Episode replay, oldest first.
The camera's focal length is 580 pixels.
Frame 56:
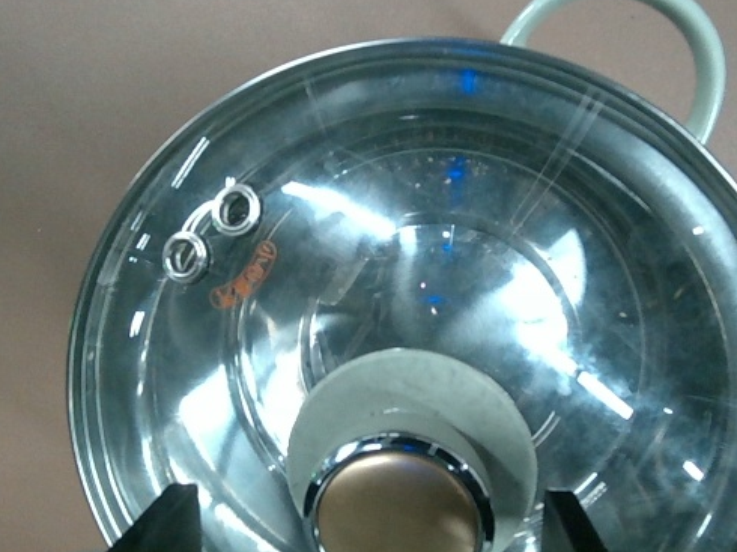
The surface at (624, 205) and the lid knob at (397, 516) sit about 11.3 cm from each other.
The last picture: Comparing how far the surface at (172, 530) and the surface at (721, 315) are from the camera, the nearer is the surface at (172, 530).
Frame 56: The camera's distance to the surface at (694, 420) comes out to 18.0 cm.
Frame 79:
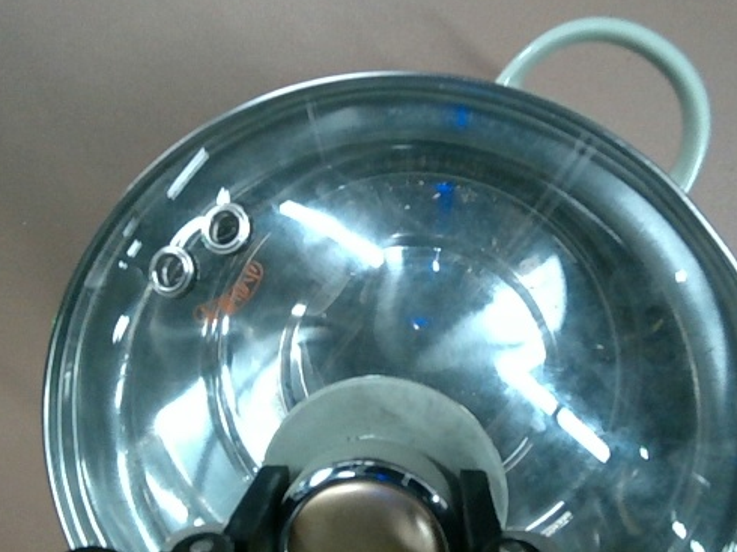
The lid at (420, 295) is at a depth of 19.1 cm.
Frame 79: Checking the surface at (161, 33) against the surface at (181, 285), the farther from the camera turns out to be the surface at (161, 33).
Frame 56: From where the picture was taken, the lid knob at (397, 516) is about 12.7 cm away.
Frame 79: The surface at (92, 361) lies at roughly 19.4 cm from the camera.
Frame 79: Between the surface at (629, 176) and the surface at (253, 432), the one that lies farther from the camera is the surface at (253, 432).
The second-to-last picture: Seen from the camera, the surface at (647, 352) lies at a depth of 18.7 cm.
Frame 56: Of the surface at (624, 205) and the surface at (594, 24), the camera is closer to the surface at (624, 205).
